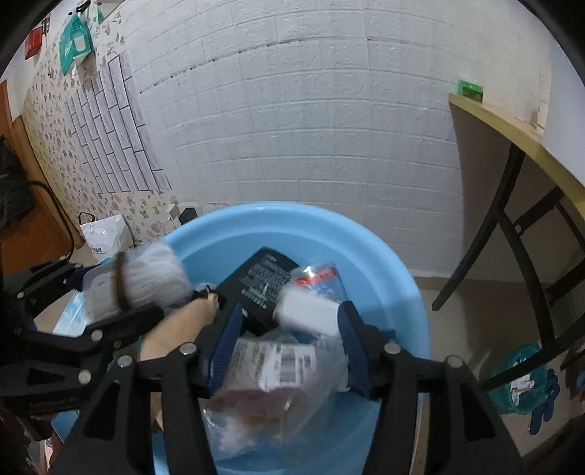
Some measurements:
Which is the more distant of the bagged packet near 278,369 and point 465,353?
Point 465,353.

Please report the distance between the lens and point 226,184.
About 68.6cm.

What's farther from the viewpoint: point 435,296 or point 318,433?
Point 435,296.

